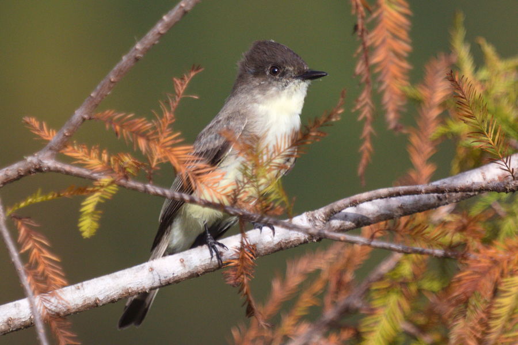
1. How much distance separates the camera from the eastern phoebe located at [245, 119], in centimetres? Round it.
41 cm
